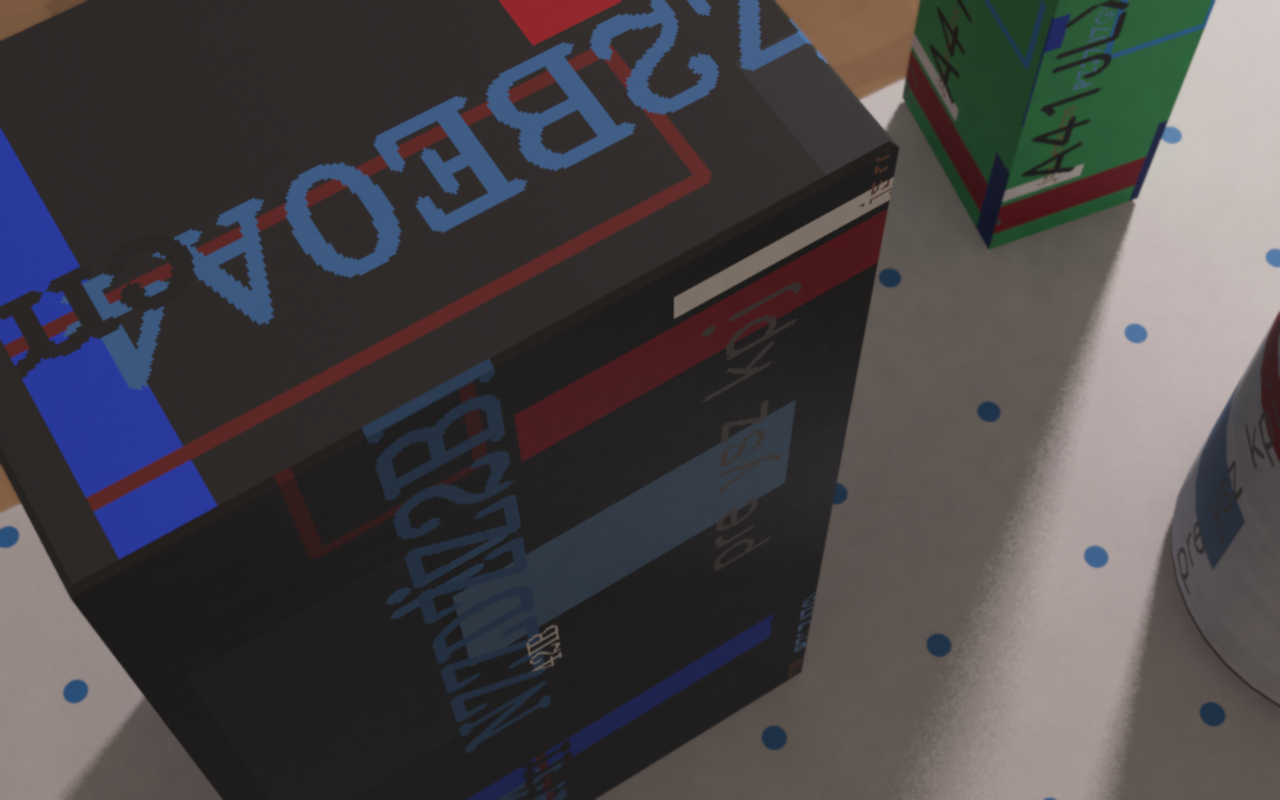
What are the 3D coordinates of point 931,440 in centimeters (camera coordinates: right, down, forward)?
(5.6, 0.8, 35.8)

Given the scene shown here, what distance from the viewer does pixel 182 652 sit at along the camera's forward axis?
0.19 m

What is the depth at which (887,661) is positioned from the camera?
0.34 m

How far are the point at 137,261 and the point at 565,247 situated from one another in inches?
1.68

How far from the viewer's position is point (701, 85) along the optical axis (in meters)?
0.20

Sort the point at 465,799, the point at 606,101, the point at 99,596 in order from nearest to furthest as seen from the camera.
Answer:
1. the point at 99,596
2. the point at 606,101
3. the point at 465,799

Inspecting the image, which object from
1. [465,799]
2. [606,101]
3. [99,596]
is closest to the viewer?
[99,596]

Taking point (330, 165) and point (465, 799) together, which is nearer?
point (330, 165)

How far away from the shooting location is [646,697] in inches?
11.62

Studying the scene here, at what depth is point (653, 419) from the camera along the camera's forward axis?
213 millimetres

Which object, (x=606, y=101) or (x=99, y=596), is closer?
(x=99, y=596)

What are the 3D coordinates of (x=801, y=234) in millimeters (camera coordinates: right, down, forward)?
(17, -17, 197)

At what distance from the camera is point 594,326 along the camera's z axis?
18.7 cm

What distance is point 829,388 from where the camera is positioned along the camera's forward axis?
236 mm

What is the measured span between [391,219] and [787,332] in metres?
0.05

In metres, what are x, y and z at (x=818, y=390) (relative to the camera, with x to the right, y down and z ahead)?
(0.022, -0.001, 0.234)

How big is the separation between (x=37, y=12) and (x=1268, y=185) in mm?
1080

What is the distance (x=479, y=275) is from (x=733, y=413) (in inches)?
1.93

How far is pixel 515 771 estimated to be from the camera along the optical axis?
0.29 m

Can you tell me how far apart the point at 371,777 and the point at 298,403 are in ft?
0.29

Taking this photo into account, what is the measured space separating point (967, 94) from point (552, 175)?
186 mm

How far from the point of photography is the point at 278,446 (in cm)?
17.8
